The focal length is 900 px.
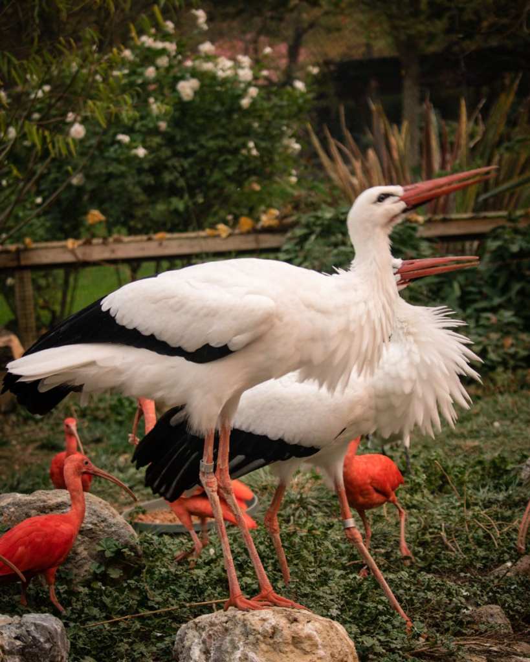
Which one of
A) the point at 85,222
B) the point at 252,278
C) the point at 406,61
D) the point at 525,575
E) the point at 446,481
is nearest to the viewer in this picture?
the point at 252,278

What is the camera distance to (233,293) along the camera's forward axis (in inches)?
125

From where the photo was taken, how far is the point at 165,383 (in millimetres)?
3338

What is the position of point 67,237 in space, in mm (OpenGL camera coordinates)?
(-1883, 892, -8609)

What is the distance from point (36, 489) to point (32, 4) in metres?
2.97

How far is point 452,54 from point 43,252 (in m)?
6.09

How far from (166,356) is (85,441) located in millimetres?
3558

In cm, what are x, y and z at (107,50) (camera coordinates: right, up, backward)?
(-123, 218, -701)

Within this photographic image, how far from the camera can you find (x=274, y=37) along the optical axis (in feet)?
39.3

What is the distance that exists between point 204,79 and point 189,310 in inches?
221

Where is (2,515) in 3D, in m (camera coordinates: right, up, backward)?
(-1.13, -0.80, -3.89)

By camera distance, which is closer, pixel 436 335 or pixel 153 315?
pixel 153 315

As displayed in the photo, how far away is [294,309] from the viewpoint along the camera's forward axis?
3.14 m

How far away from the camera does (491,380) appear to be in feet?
24.0

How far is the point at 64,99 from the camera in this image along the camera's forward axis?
6.80 m

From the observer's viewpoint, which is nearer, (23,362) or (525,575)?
(23,362)

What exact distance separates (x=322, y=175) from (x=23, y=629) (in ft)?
31.1

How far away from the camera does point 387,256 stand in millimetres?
3369

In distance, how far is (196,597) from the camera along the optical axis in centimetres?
364

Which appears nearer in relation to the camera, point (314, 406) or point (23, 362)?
point (23, 362)

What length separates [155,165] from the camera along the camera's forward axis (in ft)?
27.7

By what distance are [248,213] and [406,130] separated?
1808 mm

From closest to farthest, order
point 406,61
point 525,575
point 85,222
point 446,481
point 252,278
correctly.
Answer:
point 252,278 → point 525,575 → point 446,481 → point 85,222 → point 406,61
